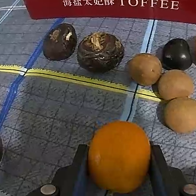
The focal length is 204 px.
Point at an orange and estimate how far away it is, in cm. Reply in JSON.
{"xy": [119, 156], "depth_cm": 10.0}
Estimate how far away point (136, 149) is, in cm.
10.2
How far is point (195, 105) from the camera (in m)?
0.123
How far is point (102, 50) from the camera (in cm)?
15.1
